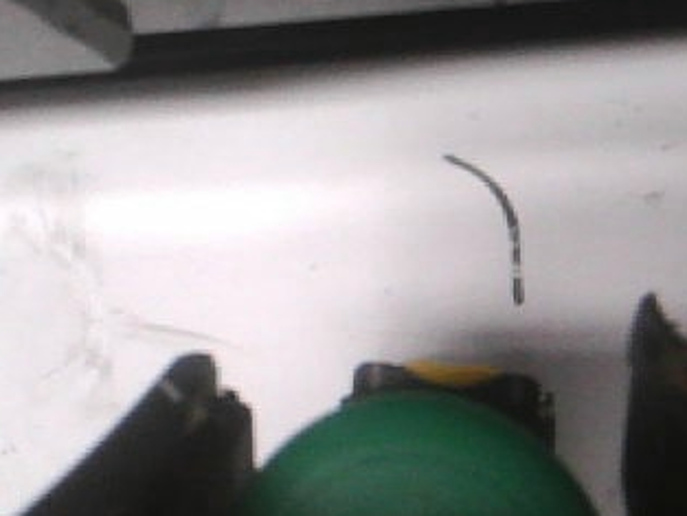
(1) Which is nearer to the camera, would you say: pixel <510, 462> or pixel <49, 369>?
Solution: pixel <510, 462>
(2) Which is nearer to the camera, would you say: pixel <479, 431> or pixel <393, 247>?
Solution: pixel <479, 431>
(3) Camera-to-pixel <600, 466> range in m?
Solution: about 0.173 metres
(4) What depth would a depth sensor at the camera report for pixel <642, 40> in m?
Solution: about 0.176 metres
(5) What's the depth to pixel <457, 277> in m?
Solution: about 0.179 metres
